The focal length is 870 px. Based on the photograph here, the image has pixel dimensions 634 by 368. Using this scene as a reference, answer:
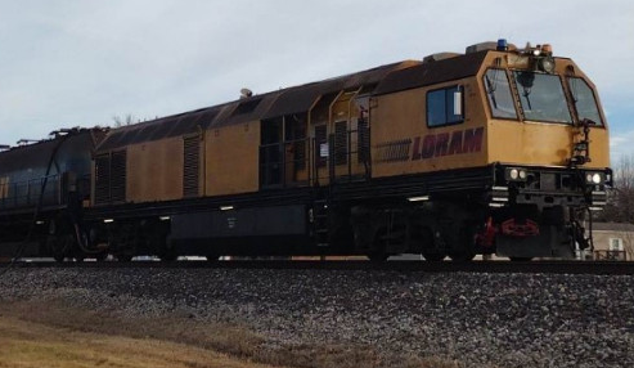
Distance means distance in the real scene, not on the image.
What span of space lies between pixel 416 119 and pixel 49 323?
833 centimetres

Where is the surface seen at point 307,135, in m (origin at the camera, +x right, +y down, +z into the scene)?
(-0.22, -1.06, 19.33)

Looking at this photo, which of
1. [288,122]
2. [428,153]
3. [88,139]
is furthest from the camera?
[88,139]

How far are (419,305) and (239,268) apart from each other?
655 cm

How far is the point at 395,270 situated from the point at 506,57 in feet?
14.4

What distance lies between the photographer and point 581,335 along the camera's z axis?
11.3m

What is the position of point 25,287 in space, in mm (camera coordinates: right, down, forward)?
(-7750, 2781, 22643)

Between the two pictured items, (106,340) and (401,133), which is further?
(401,133)

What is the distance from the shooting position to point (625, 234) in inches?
2466

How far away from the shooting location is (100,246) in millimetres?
26384

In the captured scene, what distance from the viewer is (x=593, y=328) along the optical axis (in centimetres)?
1141

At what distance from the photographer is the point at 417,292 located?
46.8ft

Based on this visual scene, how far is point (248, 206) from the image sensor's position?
67.0 ft

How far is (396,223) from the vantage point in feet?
57.2

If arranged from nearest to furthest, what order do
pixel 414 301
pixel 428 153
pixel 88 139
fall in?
pixel 414 301 → pixel 428 153 → pixel 88 139

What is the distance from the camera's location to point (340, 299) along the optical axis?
15.1m

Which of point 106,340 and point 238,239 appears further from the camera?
point 238,239

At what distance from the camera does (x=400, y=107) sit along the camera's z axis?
680 inches

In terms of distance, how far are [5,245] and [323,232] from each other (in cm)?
1668

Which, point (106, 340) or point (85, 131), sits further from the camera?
point (85, 131)

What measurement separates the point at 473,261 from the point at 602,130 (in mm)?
3556

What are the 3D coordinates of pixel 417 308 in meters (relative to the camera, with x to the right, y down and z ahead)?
(1.48, 1.87, 13.70)

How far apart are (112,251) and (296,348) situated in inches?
537
